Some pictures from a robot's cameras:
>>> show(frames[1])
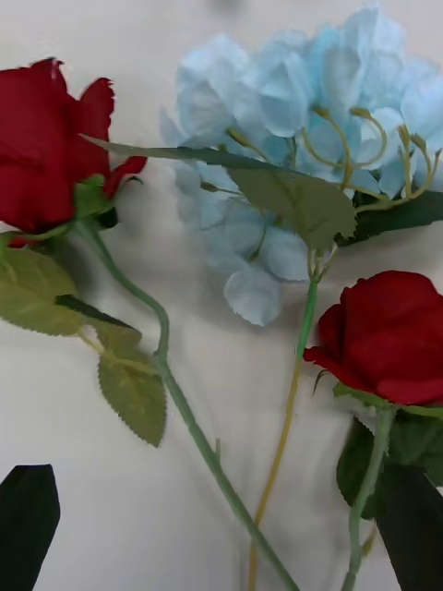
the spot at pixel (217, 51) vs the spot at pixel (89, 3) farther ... spot at pixel (89, 3)
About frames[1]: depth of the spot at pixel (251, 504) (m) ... 0.211
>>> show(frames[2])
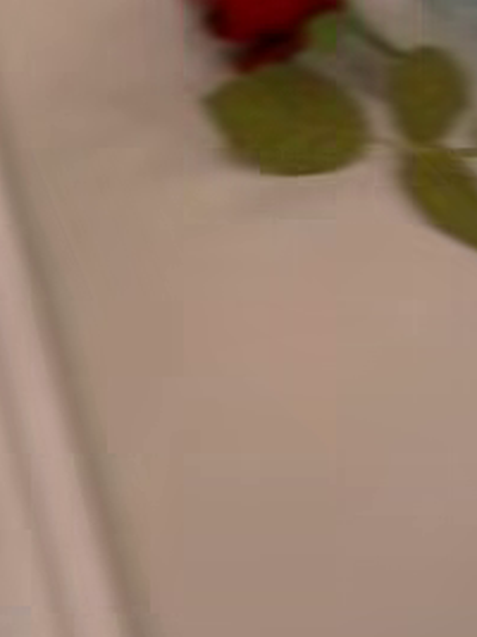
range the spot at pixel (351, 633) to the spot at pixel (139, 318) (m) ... 0.127
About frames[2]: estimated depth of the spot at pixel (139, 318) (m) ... 0.345
